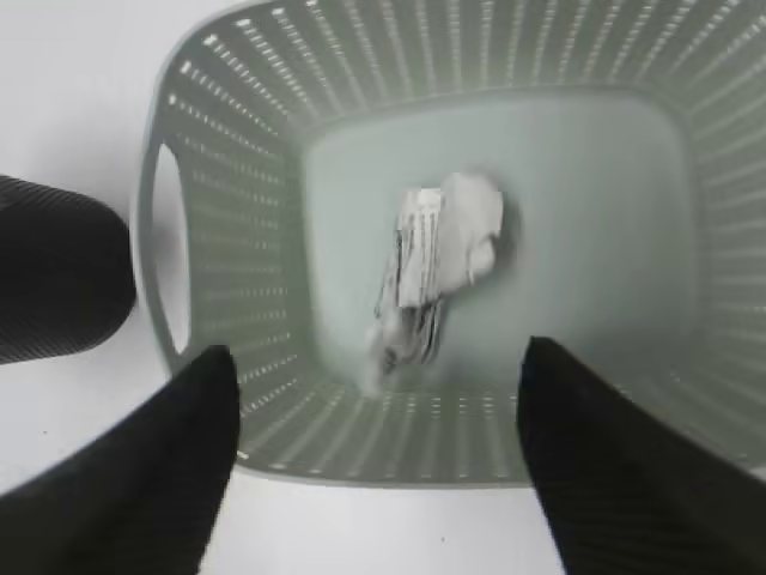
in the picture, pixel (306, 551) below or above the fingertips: below
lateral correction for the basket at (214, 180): left
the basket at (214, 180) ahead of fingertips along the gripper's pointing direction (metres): 0.104
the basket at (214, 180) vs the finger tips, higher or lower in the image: higher
